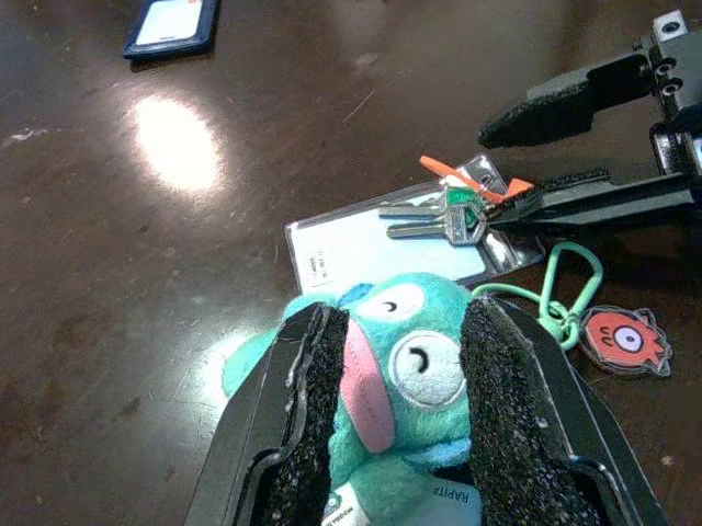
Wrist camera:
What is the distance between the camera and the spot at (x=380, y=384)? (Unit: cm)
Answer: Its depth is about 12.8 centimetres.
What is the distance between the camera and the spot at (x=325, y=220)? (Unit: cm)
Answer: Its depth is about 22.1 centimetres.
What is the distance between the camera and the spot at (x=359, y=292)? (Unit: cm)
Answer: Its depth is about 18.0 centimetres.
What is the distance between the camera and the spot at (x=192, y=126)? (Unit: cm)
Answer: Its depth is about 29.4 centimetres.
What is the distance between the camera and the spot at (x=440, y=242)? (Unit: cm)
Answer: Its depth is about 20.5 centimetres.
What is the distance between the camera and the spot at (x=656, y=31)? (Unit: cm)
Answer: Its depth is about 17.1 centimetres.
